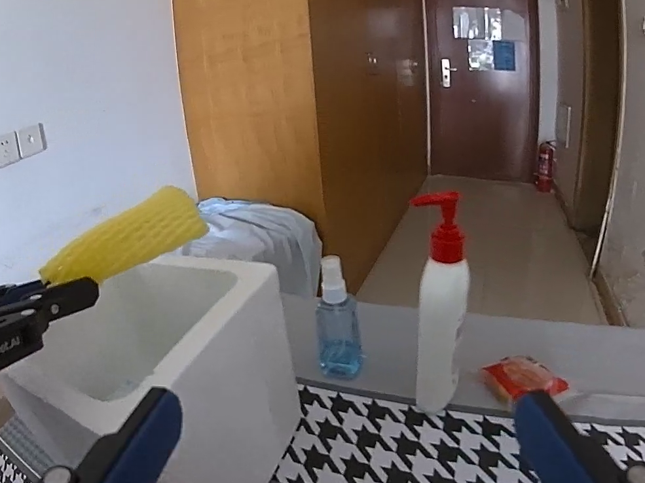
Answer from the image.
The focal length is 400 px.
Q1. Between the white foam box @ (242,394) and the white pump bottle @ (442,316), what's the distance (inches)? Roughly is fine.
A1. 6

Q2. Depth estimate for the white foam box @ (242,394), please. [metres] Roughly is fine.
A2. 0.25

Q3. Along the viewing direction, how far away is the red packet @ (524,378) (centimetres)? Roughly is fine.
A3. 34

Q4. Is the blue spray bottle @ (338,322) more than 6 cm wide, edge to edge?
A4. no

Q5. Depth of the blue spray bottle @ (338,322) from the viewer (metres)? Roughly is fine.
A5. 0.38

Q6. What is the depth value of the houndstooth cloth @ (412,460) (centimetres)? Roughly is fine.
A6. 31

